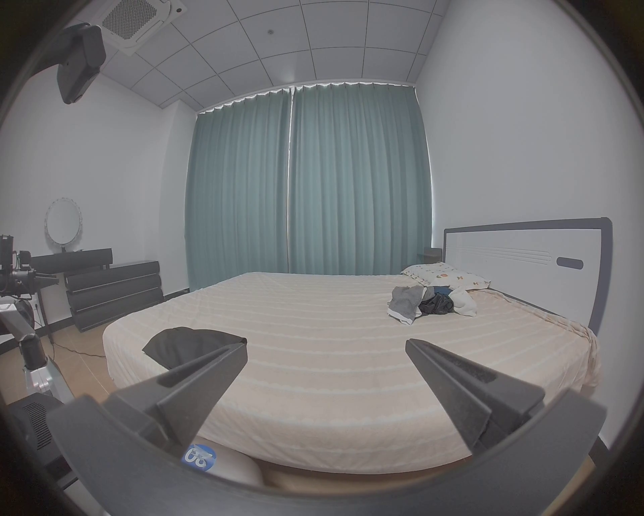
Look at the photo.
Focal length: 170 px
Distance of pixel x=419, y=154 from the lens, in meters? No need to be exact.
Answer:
That's 1.72 m.
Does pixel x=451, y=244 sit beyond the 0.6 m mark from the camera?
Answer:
Yep.
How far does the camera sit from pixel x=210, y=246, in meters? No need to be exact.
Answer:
Approximately 2.15 m.
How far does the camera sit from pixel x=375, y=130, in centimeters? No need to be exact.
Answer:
Roughly 175 cm.
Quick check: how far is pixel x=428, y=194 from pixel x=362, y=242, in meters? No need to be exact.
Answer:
About 0.98 m, straight-line.
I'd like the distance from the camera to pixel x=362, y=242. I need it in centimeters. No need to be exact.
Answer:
I'd say 193 cm.
